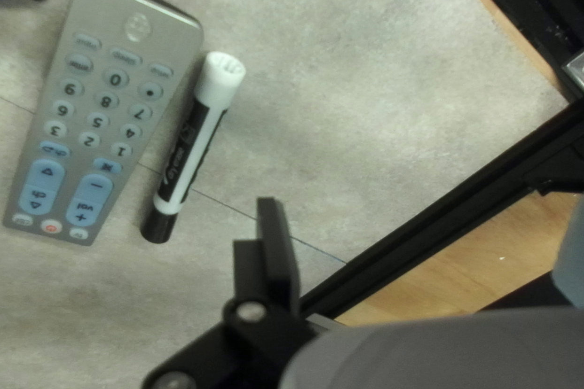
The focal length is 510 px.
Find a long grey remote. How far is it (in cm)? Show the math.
Location: (129, 39)
Endpoints: (40, 96), (152, 132)
Size in the image = sqrt((152 - 40)**2 + (132 - 96)**2) = 118 px
Real size ~ 4.7 cm
Depth = focal length * real size / size in the image = 510 * 4.7 / 118 = 20.3 cm
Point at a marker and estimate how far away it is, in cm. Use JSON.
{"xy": [223, 71], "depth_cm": 21.6}
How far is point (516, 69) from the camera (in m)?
0.25
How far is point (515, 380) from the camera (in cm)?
7.1
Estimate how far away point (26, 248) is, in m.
0.31
